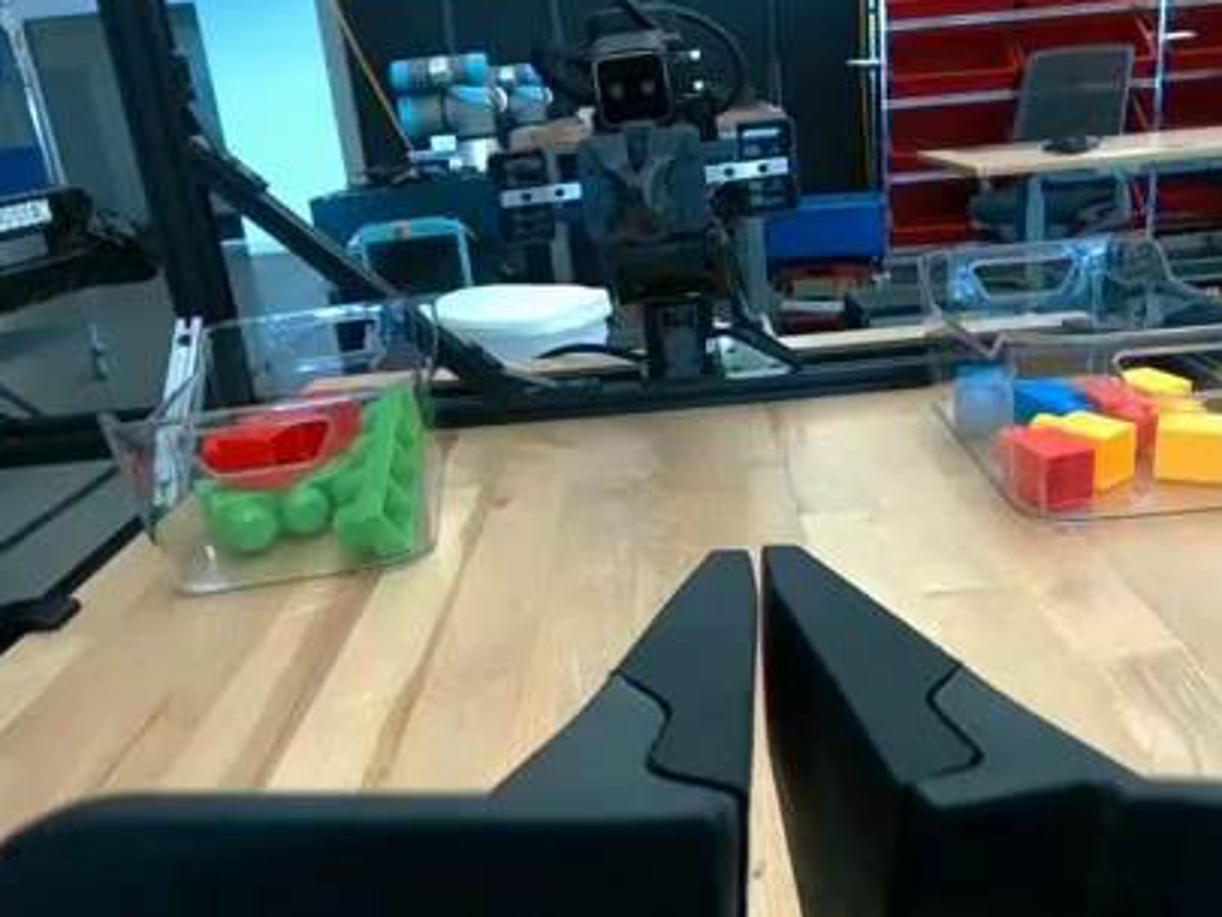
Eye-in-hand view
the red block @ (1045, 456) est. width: 4.5 centimetres.
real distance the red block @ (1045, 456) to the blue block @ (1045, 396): 4.0 centimetres.
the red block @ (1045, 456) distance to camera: 52.8 centimetres.
